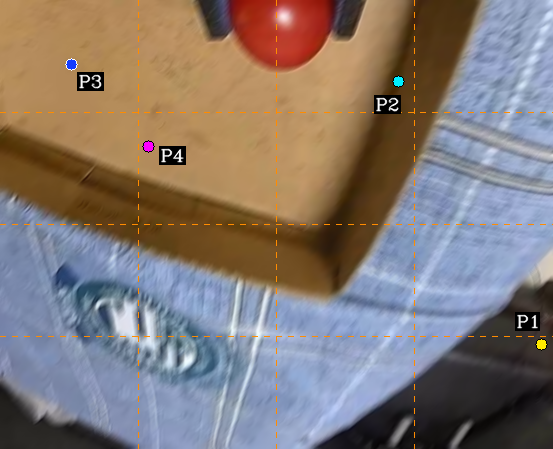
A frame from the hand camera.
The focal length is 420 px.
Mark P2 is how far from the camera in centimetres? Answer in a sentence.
The depth is 14.0 centimeters.
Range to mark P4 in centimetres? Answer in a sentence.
It's roughly 18.6 centimeters from the lens.
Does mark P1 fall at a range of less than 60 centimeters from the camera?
no
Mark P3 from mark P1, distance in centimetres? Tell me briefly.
Somewhere around 118.3 centimeters.
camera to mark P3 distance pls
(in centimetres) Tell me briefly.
16.7 centimeters.
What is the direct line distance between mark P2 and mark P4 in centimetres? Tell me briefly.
Somewhere around 11.4 centimeters.
